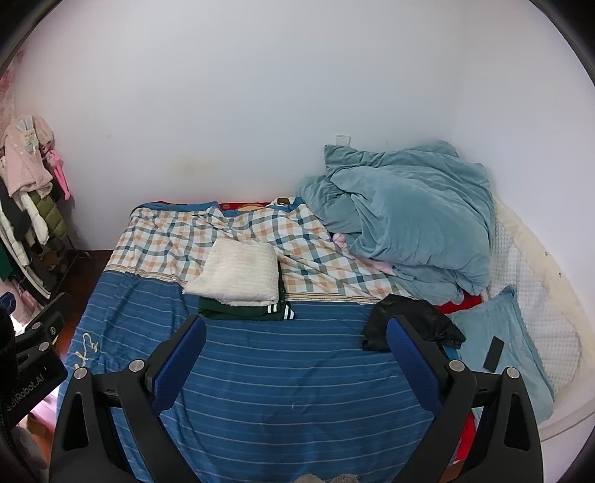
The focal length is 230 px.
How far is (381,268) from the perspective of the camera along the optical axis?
1122mm

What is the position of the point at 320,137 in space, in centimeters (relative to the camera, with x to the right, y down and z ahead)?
(12.9, -66.3, 121.6)

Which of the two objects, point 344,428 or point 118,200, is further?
point 118,200

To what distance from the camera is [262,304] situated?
941 millimetres

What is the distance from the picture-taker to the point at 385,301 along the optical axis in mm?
1023

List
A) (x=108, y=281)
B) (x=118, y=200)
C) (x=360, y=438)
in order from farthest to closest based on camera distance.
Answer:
(x=118, y=200), (x=108, y=281), (x=360, y=438)

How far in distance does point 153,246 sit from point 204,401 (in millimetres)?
914

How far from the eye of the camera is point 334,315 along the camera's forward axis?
3.207ft

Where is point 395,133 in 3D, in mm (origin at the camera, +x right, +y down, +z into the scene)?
(618, -750, 1220)

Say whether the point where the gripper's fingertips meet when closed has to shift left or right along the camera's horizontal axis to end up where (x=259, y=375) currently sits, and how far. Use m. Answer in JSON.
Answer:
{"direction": "left", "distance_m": 0.144}

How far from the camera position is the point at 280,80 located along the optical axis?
3.146 ft

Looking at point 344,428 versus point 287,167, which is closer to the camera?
point 344,428

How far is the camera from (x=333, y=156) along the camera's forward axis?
129.1cm

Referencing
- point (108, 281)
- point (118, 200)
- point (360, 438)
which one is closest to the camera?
point (360, 438)

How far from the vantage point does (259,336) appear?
0.865 m

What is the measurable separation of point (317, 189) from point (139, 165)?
1.148 m

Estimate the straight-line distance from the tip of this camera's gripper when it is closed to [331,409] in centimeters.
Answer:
75.5

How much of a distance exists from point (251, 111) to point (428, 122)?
1.127 meters

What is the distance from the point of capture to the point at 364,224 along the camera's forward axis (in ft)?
3.143

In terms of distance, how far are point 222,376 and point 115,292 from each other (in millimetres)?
693

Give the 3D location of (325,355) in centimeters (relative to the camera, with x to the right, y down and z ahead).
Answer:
(10.8, 41.0, 83.1)

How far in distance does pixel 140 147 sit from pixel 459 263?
1.885m

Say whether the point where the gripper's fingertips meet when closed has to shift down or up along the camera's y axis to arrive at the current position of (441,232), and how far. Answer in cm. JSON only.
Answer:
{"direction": "up", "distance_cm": 12.3}

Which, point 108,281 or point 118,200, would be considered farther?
point 118,200

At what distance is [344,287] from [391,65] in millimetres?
1286

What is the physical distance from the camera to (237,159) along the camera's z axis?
125.1 centimetres

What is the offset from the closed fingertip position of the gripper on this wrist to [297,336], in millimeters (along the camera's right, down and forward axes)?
(-5, 311, 755)
